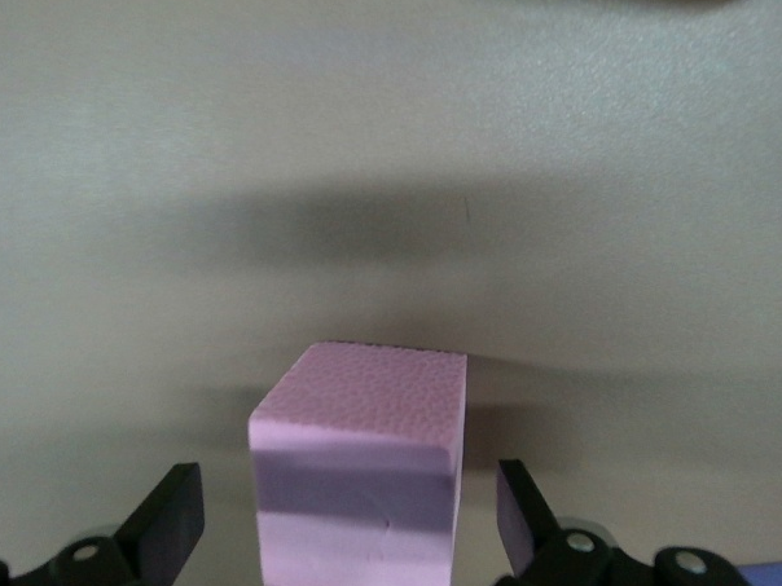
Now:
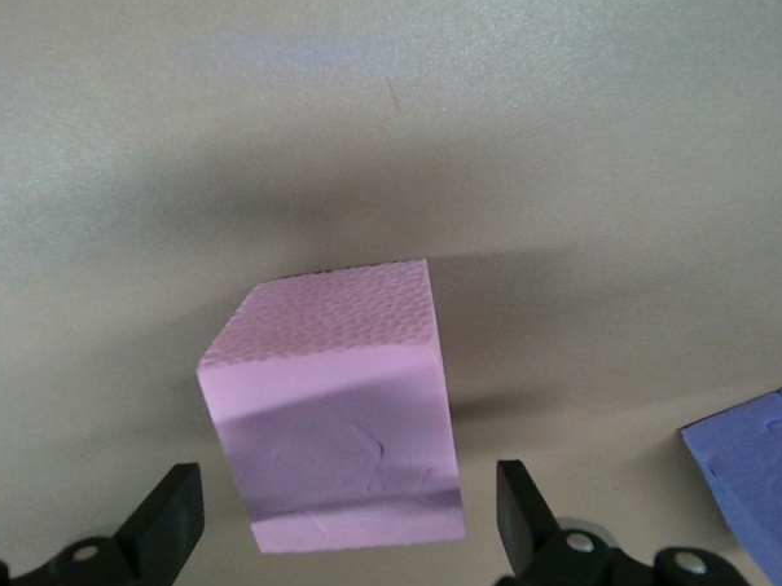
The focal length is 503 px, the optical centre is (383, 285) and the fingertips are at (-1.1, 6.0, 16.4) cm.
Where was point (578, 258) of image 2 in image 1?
[608, 385]
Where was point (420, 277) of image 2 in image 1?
[456, 374]
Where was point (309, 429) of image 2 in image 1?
[330, 491]
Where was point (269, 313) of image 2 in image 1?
[319, 378]
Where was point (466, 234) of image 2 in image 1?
[508, 342]
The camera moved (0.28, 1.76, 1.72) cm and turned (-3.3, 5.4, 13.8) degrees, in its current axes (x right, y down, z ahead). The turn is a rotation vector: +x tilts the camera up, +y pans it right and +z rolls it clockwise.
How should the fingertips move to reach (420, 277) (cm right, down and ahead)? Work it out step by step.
Match in image 1: (456, 374)
Lens distortion: small
Corrected for the turn = (456, 374) rotated by (3.3, -5.4, -13.8) degrees = (423, 330)
Parallax in y = 330 - 277 = 53 px
Pixels from centre = 330 - 285 = 45 px
Depth = (focal length × move down - pixels from centre × move ahead) / parallax = (503 × 1.76 - 45 × 1.72) / 53 = (885.28 - 77.4) / 53 = 807.88 / 53 = 15.2 cm
Right of the camera = (x - centre x) × depth / focal length = (420 - 383) × 15.2 / 503 = 1.1 cm
Down from the camera = (y - centre y) × depth / focal length = (277 - 285) × 15.2 / 503 = -0.2 cm
Offset = (right, down, depth) - fingertips = (1.1, -0.2, 15.2) - (-1.1, 6.0, 16.4) = (2.2, -6.2, -1.2) cm
Would the fingertips close on that exact spot? no
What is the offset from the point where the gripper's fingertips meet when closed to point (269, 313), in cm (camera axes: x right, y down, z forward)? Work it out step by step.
Match in image 1: (319, 378)
Lens distortion: small
Corrected for the turn = (319, 378) rotated by (3.3, -5.4, -13.8) degrees = (292, 368)
Parallax in y = 368 - 313 = 55 px
Pixels from centre = 368 - 285 = 83 px
Depth = (focal length × move down - pixels from centre × move ahead) / parallax = (503 × 1.76 - 83 × 1.72) / 55 = (885.28 - 142.76) / 55 = 742.52 / 55 = 13.5 cm
Right of the camera = (x - centre x) × depth / focal length = (269 - 383) × 13.5 / 503 = -3.1 cm
Down from the camera = (y - centre y) × depth / focal length = (313 - 285) × 13.5 / 503 = 0.8 cm
Offset = (right, down, depth) - fingertips = (-3.1, 0.8, 13.5) - (-1.1, 6.0, 16.4) = (-2.0, -5.2, -2.9) cm
Would the fingertips close on that exact spot? no
